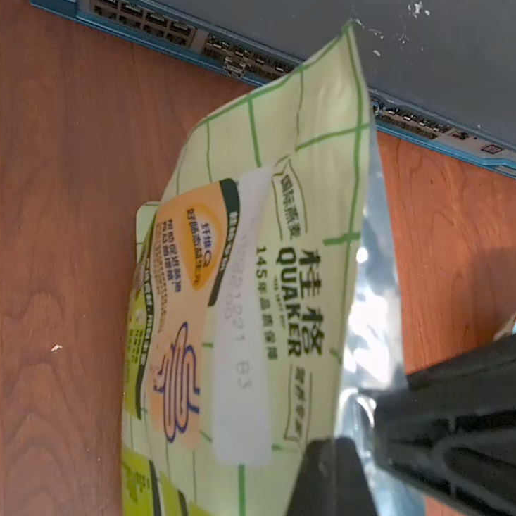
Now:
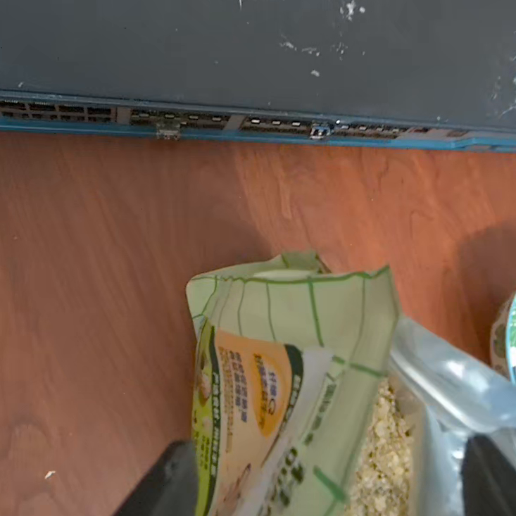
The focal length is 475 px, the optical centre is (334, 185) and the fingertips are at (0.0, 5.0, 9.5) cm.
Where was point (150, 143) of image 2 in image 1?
[214, 77]
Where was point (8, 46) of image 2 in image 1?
out of view
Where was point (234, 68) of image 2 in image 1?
[306, 26]
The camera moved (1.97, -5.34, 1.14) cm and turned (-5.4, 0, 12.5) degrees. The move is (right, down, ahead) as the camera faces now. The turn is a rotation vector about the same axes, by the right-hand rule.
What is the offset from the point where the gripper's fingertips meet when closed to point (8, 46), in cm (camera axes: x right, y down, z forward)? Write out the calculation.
Same point in image 1: out of view, so can't triangulate
Estimated depth ≈ 24.4 cm
Right of the camera ≈ -16.8 cm
Down from the camera ≈ -6.7 cm
Offset = (right, down, depth) - fingertips = (-16.8, -6.7, 24.4) - (0.0, 5.0, 9.5) = (-16.8, -11.7, 14.9) cm
If I closed now, would that point be between the fingertips? no
